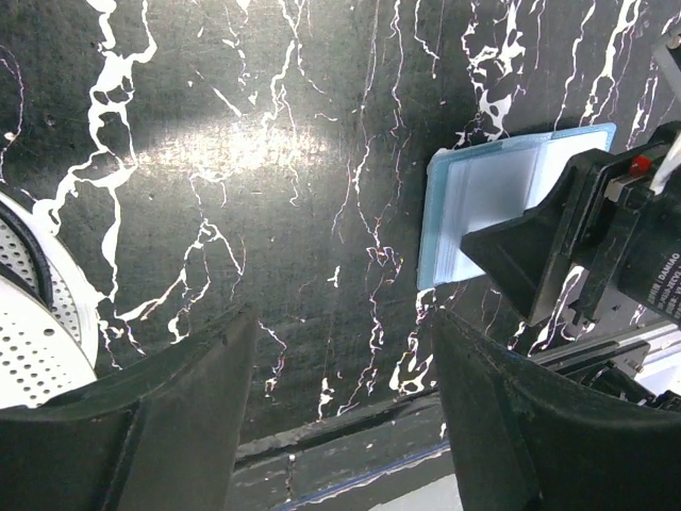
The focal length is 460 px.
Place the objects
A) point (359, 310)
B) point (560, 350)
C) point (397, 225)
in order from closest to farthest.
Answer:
point (397, 225), point (359, 310), point (560, 350)

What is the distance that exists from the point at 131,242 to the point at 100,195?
0.028 m

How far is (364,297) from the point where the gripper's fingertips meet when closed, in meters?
0.171

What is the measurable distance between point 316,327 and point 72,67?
0.199 m

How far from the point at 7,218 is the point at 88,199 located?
0.032 m

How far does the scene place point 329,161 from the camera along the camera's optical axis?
0.257 m

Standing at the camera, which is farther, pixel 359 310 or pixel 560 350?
pixel 560 350

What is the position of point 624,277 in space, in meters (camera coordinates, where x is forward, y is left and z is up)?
(0.227, -0.143, -0.011)

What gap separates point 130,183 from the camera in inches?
8.48

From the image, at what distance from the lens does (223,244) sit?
0.826ft

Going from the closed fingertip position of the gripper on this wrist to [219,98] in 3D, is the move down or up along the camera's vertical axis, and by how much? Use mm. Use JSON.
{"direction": "up", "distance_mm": 92}

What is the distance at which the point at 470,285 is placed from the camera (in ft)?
1.204

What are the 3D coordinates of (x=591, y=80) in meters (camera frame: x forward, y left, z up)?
(0.321, -0.178, 0.124)

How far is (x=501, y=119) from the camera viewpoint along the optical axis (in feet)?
0.986

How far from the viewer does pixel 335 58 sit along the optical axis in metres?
0.232

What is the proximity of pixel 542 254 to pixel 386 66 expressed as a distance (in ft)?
0.440

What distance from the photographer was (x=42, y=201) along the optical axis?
20.2 centimetres

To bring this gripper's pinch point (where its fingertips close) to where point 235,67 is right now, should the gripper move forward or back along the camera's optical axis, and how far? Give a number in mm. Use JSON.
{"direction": "forward", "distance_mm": 64}

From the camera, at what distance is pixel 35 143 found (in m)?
0.191

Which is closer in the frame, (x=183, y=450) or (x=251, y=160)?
(x=183, y=450)

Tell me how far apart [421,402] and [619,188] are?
0.275m

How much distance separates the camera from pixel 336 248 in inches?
11.35

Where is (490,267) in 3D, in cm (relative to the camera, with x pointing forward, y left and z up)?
(29.4, -9.6, -0.8)

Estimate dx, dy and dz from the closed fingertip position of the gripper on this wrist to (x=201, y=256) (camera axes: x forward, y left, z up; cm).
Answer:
(10.0, 7.5, 1.9)

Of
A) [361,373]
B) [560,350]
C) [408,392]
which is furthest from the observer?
[560,350]

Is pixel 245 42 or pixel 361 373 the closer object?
pixel 245 42

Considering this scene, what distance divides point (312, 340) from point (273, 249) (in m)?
0.080
